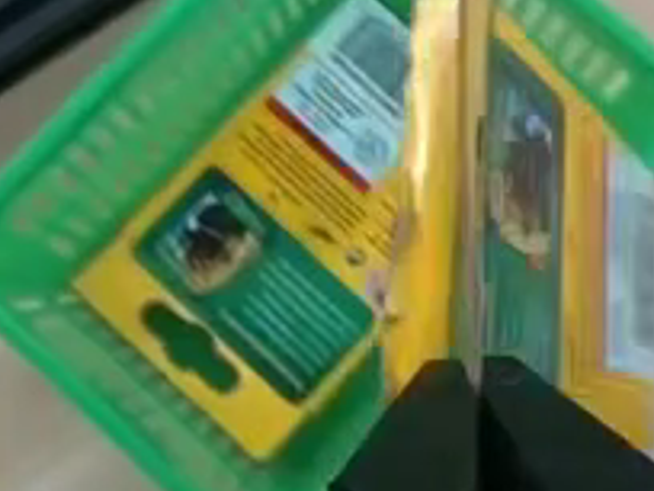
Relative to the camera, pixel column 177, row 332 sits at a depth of 26.7 cm.
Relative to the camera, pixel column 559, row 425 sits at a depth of 8.8 cm.
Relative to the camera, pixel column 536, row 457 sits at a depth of 8.2 cm.
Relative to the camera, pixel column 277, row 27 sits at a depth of 26.9 cm.
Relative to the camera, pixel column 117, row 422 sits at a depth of 22.9 cm.
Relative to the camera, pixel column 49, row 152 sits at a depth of 23.9 cm.
